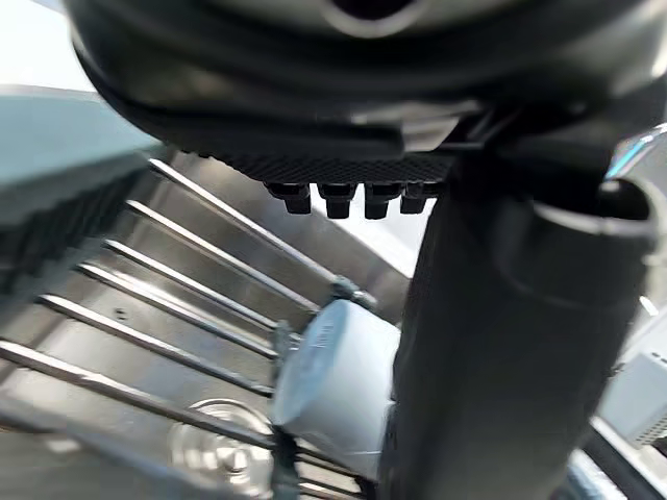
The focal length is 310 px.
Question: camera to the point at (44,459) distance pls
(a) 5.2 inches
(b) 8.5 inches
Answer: a

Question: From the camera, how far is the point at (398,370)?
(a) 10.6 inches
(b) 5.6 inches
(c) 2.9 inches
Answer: c

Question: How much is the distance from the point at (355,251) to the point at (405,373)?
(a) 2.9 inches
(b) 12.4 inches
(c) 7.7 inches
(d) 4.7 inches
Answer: b

